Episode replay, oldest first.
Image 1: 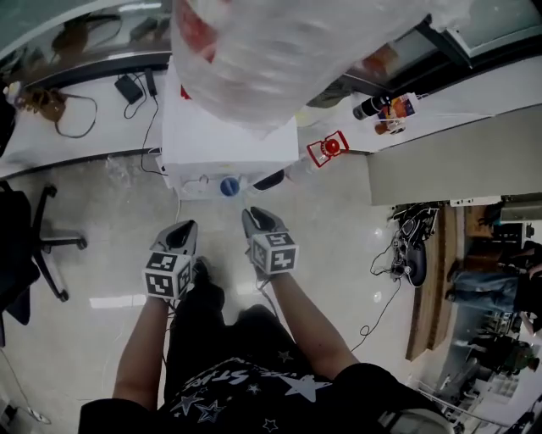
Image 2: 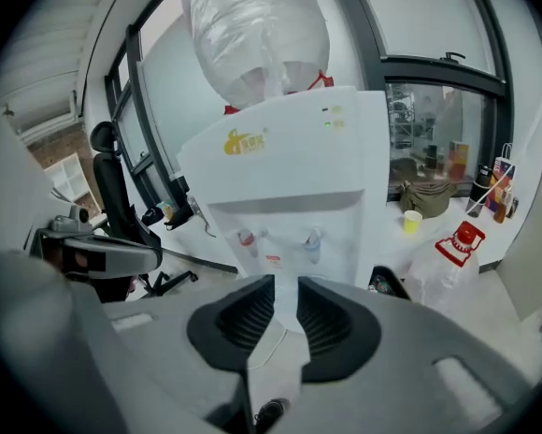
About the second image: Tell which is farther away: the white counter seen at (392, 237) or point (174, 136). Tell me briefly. Point (174, 136) is the farther one.
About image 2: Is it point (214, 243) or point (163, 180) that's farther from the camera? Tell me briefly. Point (163, 180) is further.
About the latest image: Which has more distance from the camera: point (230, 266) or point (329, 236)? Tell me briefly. Point (230, 266) sits farther back.
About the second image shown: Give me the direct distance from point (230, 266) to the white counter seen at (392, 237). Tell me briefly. The distance is about 1.009 m.
